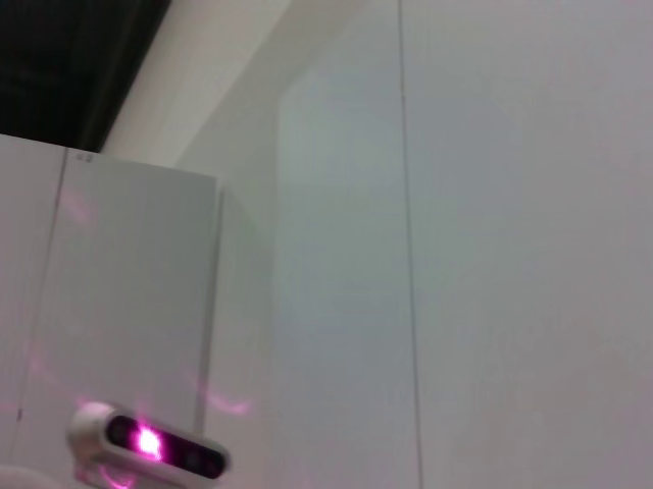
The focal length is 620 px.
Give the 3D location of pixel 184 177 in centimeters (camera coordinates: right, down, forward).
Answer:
(-38.1, -17.7, 157.9)

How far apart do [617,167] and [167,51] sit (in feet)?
6.626

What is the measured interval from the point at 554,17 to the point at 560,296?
11.29 inches

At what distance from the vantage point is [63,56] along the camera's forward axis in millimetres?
3476

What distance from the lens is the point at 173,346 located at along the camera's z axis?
144.1 centimetres

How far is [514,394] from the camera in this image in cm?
60.8

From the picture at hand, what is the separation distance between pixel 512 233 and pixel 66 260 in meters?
1.100

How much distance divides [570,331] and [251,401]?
732 millimetres

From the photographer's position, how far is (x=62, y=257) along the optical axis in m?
1.405

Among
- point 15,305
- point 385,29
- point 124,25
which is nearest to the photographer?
point 385,29

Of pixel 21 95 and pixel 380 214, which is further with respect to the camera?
pixel 21 95

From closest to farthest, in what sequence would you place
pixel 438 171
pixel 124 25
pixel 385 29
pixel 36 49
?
pixel 438 171 < pixel 385 29 < pixel 124 25 < pixel 36 49

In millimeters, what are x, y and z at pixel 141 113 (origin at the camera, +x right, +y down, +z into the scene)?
(-784, -544, 2533)

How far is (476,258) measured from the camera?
68.0 centimetres

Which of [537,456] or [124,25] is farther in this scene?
[124,25]

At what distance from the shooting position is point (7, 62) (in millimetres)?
3468

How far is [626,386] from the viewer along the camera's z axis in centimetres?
51.2

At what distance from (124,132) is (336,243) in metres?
2.136

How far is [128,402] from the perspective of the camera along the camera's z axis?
1366 millimetres

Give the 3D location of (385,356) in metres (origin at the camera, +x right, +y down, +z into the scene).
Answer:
(0.067, 0.142, 0.799)

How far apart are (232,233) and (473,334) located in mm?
855

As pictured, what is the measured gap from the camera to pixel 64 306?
137.4cm

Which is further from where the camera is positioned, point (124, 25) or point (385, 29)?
point (124, 25)
